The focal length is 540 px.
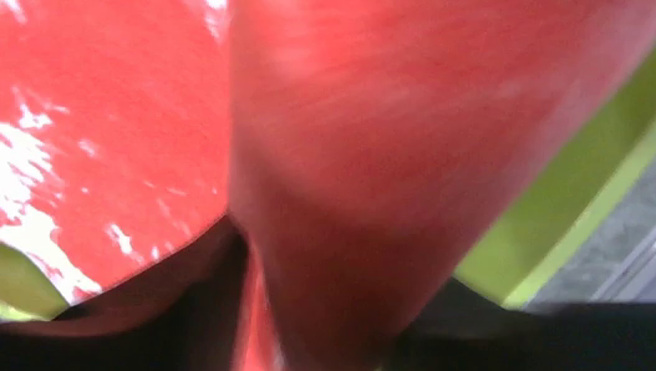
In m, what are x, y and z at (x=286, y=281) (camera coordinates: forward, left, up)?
(0.133, 0.010, -0.023)

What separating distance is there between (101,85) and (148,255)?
7.1cm

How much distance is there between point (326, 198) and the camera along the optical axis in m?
0.127

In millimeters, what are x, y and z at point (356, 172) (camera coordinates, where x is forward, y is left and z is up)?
(126, -7, 3)

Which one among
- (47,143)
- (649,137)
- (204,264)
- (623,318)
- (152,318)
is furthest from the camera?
(47,143)

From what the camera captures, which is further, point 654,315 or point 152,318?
point 152,318

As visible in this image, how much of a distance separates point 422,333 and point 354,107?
0.228 feet

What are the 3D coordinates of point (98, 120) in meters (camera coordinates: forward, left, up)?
(0.184, 0.079, 0.023)

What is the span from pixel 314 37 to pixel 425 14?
0.088ft

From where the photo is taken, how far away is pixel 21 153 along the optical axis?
0.198m

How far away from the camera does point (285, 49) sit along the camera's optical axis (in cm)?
13.3

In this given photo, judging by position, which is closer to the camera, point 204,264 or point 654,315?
point 654,315

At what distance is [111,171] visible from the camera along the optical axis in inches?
7.70

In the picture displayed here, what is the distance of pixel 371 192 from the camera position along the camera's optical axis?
0.126 metres

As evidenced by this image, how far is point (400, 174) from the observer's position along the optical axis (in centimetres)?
12.7

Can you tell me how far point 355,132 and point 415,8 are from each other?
3.2cm

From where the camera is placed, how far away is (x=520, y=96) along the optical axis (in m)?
0.128

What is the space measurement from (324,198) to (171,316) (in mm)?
57

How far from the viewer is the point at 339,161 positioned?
0.417 feet

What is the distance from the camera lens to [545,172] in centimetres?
20.3

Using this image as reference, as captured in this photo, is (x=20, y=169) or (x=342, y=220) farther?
(x=20, y=169)

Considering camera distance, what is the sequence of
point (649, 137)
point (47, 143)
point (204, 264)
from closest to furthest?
1. point (204, 264)
2. point (649, 137)
3. point (47, 143)

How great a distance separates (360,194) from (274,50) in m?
0.043
